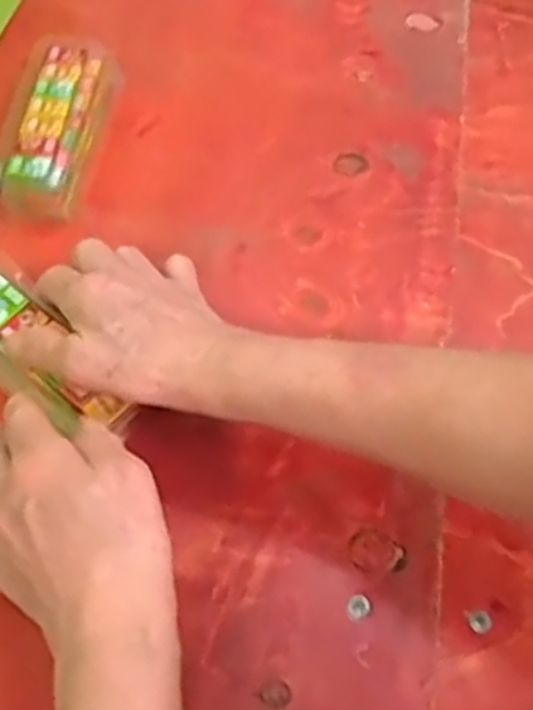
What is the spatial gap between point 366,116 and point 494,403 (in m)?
0.311

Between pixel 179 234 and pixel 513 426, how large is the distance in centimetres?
26.7

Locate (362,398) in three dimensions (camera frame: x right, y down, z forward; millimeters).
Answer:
(41, 19, 339)

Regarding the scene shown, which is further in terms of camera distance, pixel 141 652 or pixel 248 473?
pixel 248 473

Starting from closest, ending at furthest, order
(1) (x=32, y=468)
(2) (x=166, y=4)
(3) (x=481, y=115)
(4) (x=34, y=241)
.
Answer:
1. (1) (x=32, y=468)
2. (4) (x=34, y=241)
3. (3) (x=481, y=115)
4. (2) (x=166, y=4)

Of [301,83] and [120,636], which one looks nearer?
[120,636]

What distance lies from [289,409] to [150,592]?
0.099 metres

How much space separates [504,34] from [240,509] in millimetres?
436

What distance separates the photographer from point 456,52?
602 mm

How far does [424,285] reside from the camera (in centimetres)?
48.4

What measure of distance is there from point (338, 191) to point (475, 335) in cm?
13.6

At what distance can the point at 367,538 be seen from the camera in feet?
1.308

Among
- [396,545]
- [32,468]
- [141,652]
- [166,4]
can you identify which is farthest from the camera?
[166,4]

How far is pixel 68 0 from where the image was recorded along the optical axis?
2.077 feet

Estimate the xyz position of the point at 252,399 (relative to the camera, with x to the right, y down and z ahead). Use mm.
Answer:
(-6, 20, 356)

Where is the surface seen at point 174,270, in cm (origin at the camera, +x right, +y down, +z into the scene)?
(-5.1, -4.7, 44.7)

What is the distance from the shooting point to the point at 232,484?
41.7 centimetres

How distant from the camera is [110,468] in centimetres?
32.5

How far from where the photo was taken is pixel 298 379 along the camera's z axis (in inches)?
13.68

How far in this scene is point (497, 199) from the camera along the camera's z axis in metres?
0.524

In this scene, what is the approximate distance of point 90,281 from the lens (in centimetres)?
39.8

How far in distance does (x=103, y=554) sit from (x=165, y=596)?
0.028 meters

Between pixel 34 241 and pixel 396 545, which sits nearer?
pixel 396 545
